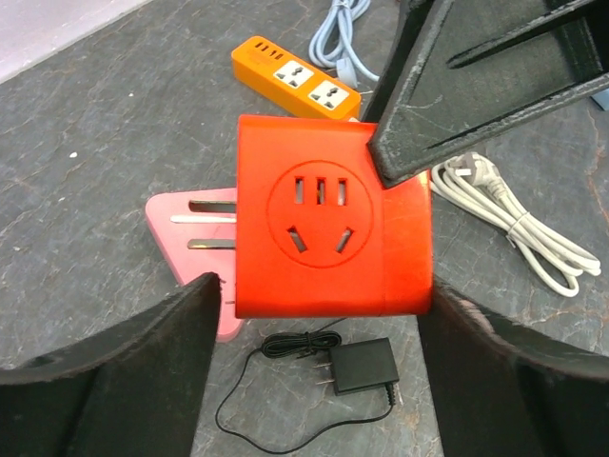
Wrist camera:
If you packed items into a bag while scanning the picture left to right, would the pink triangular power strip @ [192, 262] go in after the orange power strip @ [299, 88]?
no

Counting sideways only, which of the pink triangular power strip @ [192, 262] or the orange power strip @ [299, 88] sits farther from the right side of the frame?
the pink triangular power strip

